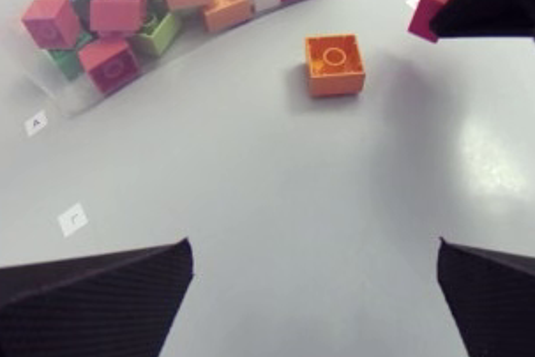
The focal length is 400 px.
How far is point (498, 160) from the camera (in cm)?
22.8
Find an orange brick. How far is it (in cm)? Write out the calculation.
Position in the image: (334, 62)
Edges: (306, 68), (363, 63)
Apparent span = sqrt((363 - 306)^2 + (68 - 63)^2) = 57 px
True span ≈ 3.4 cm
Depth = focal length * true span / apparent span = 400 * 3.4 / 57 = 23.9 cm
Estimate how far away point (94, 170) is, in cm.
21.9
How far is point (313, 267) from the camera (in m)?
0.199
